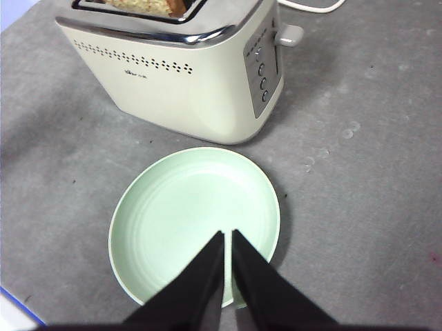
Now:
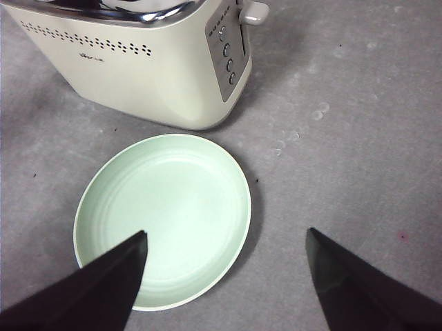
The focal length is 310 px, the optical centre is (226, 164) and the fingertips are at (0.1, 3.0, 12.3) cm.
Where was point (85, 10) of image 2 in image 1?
[134, 31]
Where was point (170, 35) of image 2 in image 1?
[210, 55]
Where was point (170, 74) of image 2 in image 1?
[207, 91]
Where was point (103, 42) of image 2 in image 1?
[148, 60]
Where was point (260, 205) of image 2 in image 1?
[289, 220]
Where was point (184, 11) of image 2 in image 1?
[224, 34]
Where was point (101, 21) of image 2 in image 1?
[148, 41]
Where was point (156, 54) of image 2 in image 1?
[196, 73]
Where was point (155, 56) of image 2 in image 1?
[195, 74]
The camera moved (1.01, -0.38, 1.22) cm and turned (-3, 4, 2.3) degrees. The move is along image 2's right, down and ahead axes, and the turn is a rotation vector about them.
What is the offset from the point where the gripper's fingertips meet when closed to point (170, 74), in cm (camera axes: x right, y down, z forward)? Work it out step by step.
Match in image 1: (207, 91)
Lens distortion: small, but there's too little parallax to triangulate reliably
Depth by eye ≈ 30.8 cm
Right of the camera = (x - centre x) · depth / focal length = (170 - 226) · 30.8 / 310 = -5.6 cm
Down from the camera = (y - centre y) · depth / focal length = (74 - 164) · 30.8 / 310 = -8.9 cm
Offset = (right, down, depth) - fingertips = (-5.6, -8.9, 30.8) - (0.1, 3.0, 12.3) = (-5.7, -11.9, 18.5) cm
Between the fingers? no
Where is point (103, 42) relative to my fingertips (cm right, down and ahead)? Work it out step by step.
Match in image 1: (148, 60)
Lens distortion: small
Without the rotation = (148, 60) rotated by (3, -4, -2.3) degrees = (118, 43)
Parallax in x = 118 - 103 = 15 px
Pixels from centre = 118 - 226 = -108 px
Depth = (focal length · move right - pixels from centre · move ahead) / parallax = (310 · 1.01 - (-108) · 1.22) / 15 = (313.1 - (-131.76)) / 15 = 444.86 / 15 = 29.7 cm
Right of the camera = (x - centre x) · depth / focal length = (103 - 226) · 29.7 / 310 = -11.8 cm
Down from the camera = (y - centre y) · depth / focal length = (42 - 164) · 29.7 / 310 = -11.7 cm
Offset = (right, down, depth) - fingertips = (-11.8, -11.7, 29.7) - (0.1, 3.0, 12.3) = (-11.9, -14.7, 17.4) cm
Between the fingers? no
